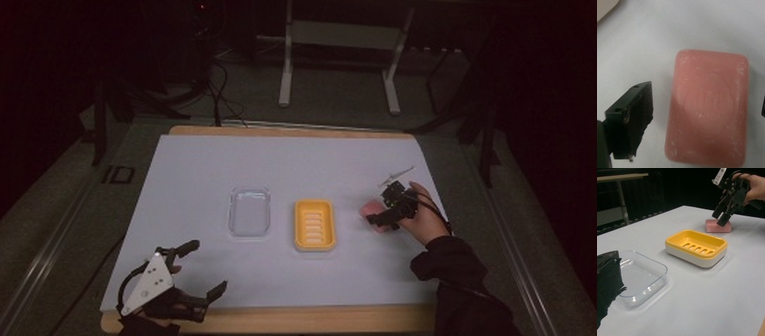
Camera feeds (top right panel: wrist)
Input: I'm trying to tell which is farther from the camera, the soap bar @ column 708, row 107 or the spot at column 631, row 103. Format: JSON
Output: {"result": "soap bar @ column 708, row 107"}
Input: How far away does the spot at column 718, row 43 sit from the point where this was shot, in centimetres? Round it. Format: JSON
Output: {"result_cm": 14}
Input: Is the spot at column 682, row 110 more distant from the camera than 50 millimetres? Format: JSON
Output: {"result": true}
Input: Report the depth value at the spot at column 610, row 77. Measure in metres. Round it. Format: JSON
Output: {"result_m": 0.14}
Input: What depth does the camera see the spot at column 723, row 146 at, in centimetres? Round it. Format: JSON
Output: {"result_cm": 10}
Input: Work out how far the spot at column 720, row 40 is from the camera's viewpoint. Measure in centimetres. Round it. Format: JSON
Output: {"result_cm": 14}
